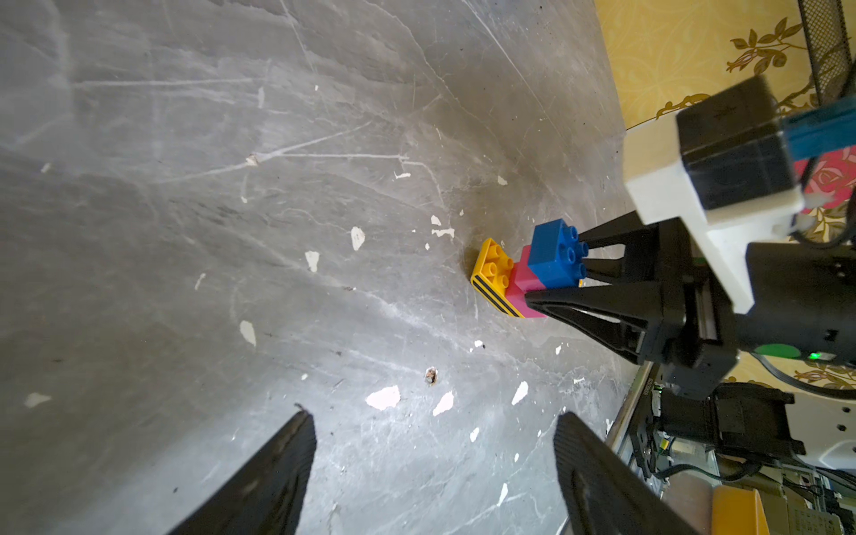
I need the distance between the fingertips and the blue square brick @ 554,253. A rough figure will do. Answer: 0.13 m.
